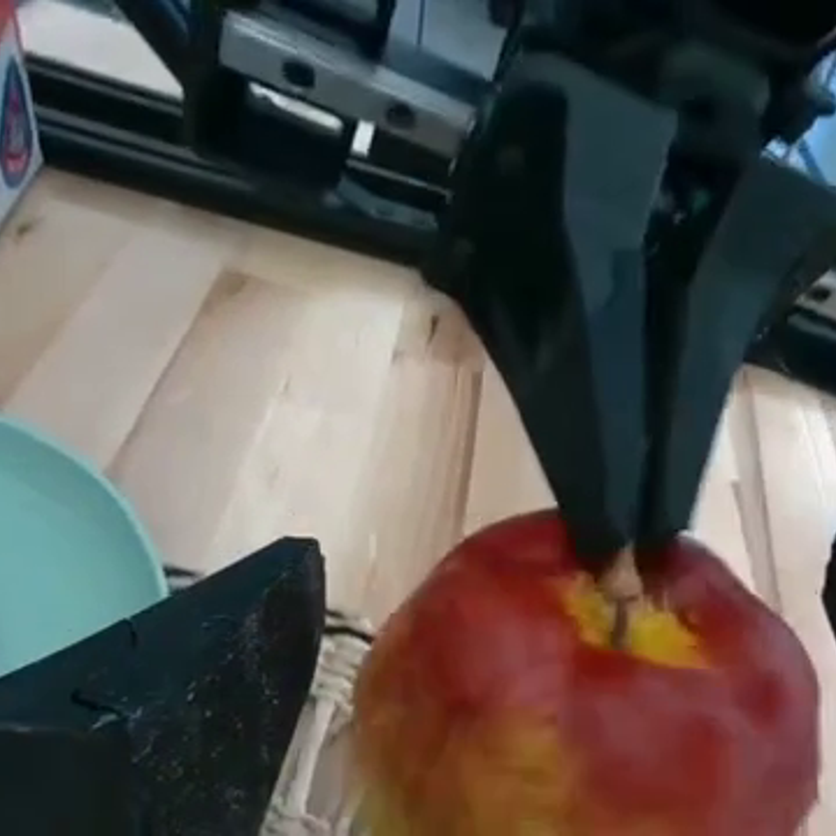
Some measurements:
Operator: wrist camera: gripper needs up or down to point at the fruit at <588, 674>?
Robot: down
